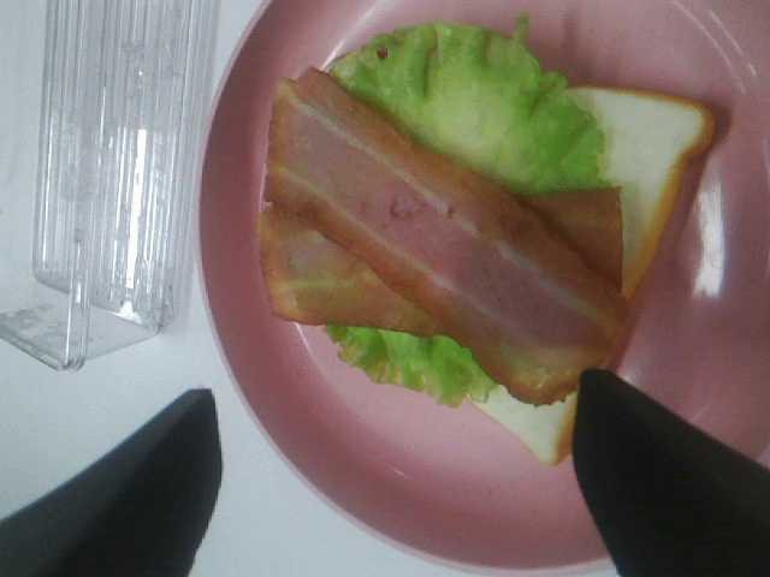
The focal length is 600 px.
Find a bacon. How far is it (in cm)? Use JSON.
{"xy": [439, 231], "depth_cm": 17.8}
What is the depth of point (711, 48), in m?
0.156
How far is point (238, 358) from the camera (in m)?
0.232
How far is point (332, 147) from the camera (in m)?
0.198
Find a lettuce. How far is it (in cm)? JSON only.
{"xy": [466, 89], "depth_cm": 17.7}
